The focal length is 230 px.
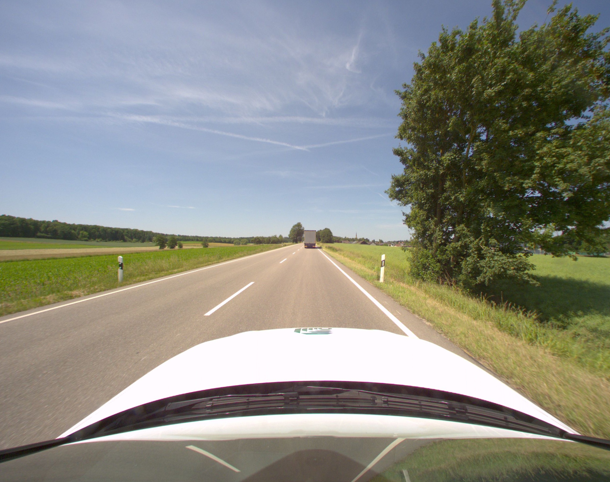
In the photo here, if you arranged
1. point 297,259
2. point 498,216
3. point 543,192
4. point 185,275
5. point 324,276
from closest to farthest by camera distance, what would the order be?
point 498,216 < point 543,192 < point 324,276 < point 185,275 < point 297,259

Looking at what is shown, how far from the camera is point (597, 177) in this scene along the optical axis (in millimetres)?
5496

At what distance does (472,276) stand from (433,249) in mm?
2196

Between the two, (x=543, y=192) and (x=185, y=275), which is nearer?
(x=543, y=192)

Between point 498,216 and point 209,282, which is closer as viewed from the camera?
point 498,216

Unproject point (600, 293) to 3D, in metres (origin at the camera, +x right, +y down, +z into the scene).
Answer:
(11.05, 1.94, 8.45)

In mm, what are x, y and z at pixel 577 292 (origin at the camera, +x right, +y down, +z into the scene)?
(10844, 2037, 8992)

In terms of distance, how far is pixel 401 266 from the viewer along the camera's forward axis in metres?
17.2

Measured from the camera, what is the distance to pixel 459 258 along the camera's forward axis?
27.4ft

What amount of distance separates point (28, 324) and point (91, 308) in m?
1.04

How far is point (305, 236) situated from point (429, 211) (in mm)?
38928

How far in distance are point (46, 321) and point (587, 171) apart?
1218 centimetres

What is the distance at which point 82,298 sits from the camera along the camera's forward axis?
6613 mm

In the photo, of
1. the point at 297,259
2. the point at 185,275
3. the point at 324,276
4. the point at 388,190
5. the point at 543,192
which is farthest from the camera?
the point at 297,259

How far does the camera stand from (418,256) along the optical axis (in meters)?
10.5

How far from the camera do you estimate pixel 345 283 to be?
8.40 m

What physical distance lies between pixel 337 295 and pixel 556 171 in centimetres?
632

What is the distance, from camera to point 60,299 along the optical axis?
6.42m

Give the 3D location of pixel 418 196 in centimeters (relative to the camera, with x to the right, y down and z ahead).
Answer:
(488, -189, 982)

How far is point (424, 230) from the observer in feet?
33.4

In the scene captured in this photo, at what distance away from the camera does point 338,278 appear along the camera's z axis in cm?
960

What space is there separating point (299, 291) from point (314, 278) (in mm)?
2845
